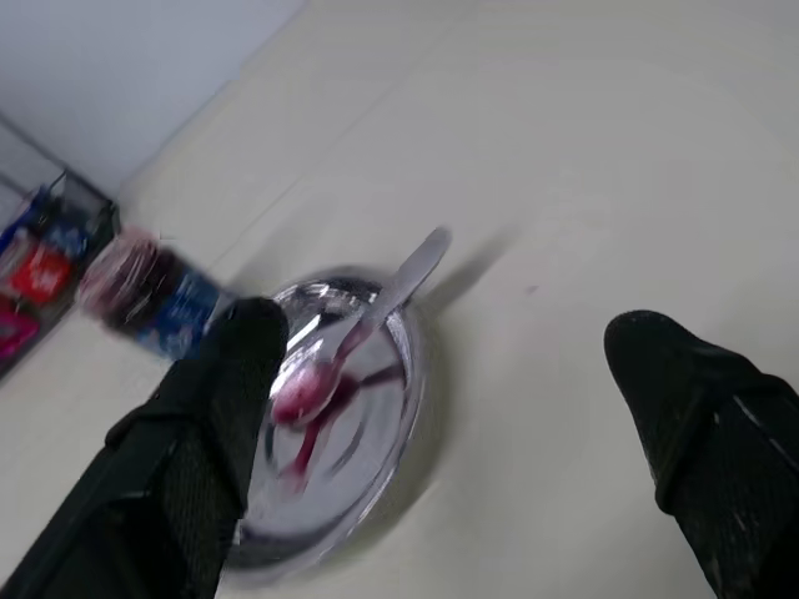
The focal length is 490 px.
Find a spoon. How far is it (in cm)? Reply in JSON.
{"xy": [303, 396], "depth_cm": 21.7}
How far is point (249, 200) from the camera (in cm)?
40.7
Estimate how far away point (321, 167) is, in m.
0.362
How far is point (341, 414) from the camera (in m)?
0.202
